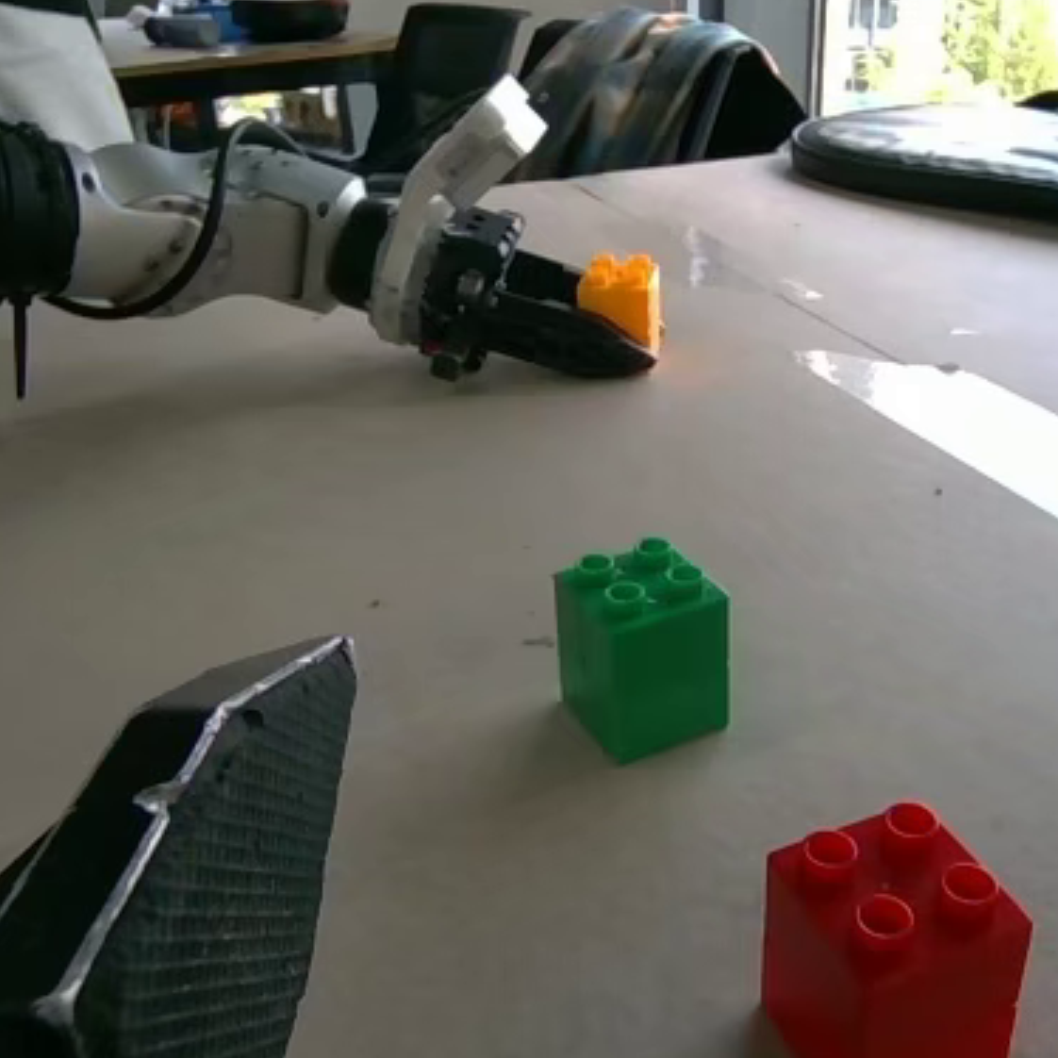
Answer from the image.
**Question:** Suppose the picture is reflected across a vertical line. Would the green cube at column 643, row 620 then sit to the right or left of the red cube at column 895, row 940?
**Answer:** right

**Question:** In the camera's image, would moving the green cube at column 643, row 620 straight to the right head it toward the red cube at column 895, row 940?
**Answer:** yes

**Question:** With depth measured from the camera, does `depth(the green cube at column 643, row 620) < depth(the red cube at column 895, row 940)` hold?
**Answer:** no

